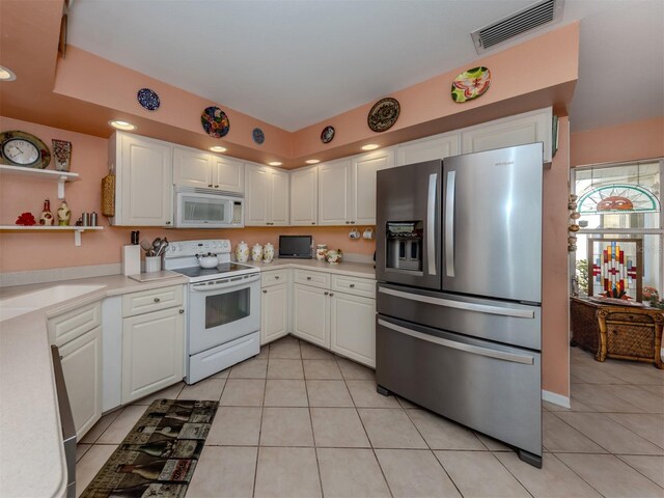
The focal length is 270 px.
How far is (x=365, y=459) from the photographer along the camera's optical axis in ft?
5.23

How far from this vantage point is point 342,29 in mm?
1623

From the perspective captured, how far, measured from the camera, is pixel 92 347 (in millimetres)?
1743

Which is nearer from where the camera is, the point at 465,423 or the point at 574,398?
the point at 465,423

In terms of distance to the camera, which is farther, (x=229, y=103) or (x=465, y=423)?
(x=229, y=103)

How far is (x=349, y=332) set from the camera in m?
2.62

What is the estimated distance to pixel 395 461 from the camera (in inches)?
62.3

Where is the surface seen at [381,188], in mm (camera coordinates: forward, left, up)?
(2164, -400, 492)

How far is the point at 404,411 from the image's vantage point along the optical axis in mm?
2023

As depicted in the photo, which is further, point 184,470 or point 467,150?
point 467,150

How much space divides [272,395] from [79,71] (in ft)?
8.71

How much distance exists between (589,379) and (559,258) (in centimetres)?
133

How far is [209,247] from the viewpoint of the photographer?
3.00 meters

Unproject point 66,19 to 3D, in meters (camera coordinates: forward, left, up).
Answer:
(1.49, 1.48, 1.29)

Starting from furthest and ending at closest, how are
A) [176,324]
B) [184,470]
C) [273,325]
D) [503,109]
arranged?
[273,325]
[176,324]
[503,109]
[184,470]

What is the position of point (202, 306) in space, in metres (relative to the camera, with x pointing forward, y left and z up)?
(2.33, 1.13, -0.50)

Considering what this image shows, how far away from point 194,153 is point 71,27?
1153 millimetres

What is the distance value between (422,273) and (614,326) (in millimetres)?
2580

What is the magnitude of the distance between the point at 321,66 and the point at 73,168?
7.30 ft

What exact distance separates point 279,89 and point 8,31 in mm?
1508

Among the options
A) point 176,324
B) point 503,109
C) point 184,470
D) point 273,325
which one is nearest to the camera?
point 184,470

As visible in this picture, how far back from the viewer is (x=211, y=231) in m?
3.14

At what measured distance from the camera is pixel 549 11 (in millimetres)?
1446
